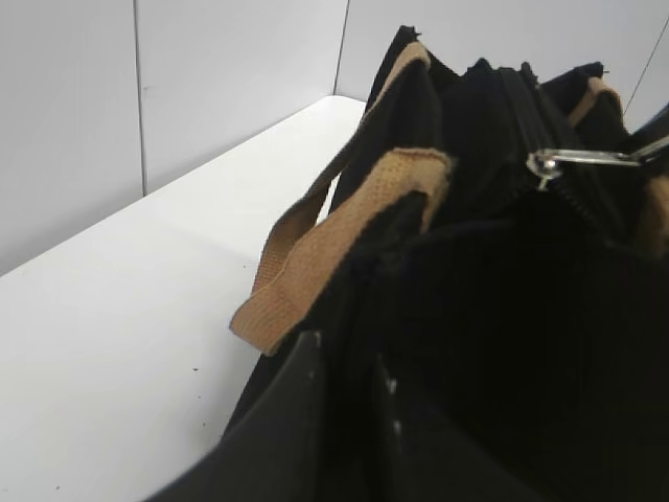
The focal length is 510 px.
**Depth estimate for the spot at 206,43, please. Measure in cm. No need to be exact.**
Approximately 61 cm.

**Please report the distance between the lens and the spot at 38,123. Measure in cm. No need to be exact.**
Approximately 45 cm.

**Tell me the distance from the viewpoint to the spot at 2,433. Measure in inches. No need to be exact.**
Approximately 12 in.

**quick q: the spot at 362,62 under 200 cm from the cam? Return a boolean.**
True

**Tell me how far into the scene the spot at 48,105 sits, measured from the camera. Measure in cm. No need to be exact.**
Approximately 45 cm.

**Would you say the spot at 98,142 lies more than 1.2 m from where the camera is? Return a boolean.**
False

